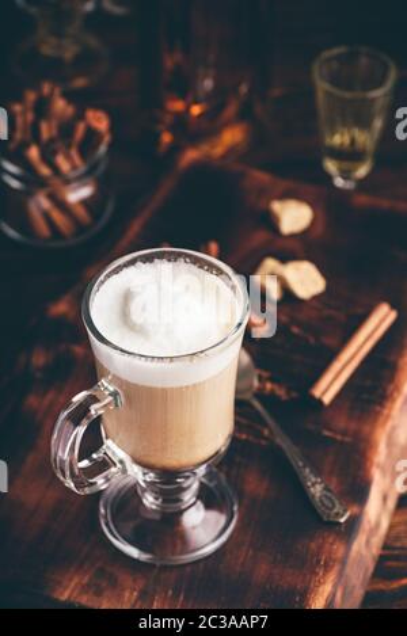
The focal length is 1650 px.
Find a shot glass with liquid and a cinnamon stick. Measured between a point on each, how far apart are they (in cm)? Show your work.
Shot glass with liquid: at (352, 109), depth ~ 107.5 cm
Cinnamon stick: at (353, 353), depth ~ 93.9 cm
Offset in the image plane ~ 15.7 cm
Depth offset = 107.5 - 93.9 = 13.6 cm
Distance = sqrt(offset in the image plane**2 + depth offset**2) = sqrt(15.7**2 + 13.6**2) = 20.8 cm
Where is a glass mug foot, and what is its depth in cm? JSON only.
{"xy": [168, 525], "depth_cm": 88.4}
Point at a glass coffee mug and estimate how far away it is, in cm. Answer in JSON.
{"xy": [158, 433], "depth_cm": 81.4}
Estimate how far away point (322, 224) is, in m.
1.02
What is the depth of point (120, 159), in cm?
113.1
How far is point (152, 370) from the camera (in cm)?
78.3
